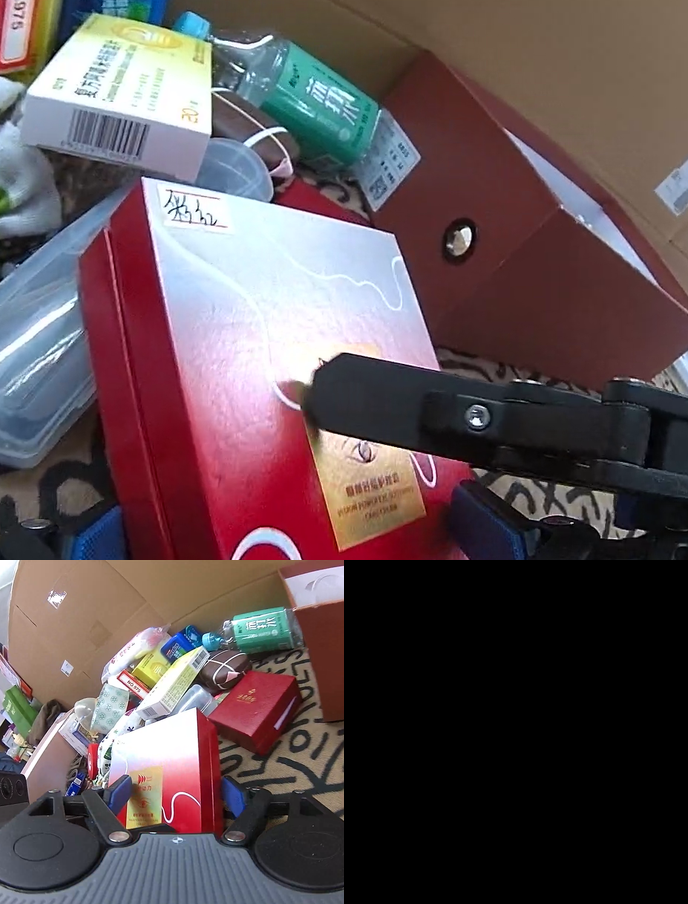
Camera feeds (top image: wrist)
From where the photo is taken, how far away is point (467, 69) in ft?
1.306

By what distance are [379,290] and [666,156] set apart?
0.505 metres

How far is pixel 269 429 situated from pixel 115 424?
0.119 ft

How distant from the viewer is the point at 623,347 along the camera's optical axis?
0.373 m

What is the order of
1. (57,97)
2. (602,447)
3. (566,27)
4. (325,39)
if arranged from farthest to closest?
(566,27), (325,39), (57,97), (602,447)

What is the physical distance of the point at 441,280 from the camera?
30.6cm

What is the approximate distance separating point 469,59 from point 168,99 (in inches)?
10.68

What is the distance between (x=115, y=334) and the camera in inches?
4.65

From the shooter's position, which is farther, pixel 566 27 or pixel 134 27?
pixel 566 27

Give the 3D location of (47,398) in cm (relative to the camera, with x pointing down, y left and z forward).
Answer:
(3.1, 8.2, 13.6)

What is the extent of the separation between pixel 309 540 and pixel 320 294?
6.3 centimetres

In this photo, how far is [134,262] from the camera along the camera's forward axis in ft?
0.387

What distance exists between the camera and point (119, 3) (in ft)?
0.811

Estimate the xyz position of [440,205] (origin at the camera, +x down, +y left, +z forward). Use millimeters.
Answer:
(-44, -57, 322)

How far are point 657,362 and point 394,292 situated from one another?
358 mm

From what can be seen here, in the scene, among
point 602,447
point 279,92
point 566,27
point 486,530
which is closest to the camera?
point 602,447

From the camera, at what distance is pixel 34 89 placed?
160 millimetres

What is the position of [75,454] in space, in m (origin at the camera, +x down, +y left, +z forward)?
(0.050, 0.080, 0.146)

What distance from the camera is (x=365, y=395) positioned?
0.376ft

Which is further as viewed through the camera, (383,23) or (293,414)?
(383,23)

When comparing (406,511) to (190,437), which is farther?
(406,511)

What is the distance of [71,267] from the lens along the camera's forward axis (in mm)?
154

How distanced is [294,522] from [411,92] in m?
0.327
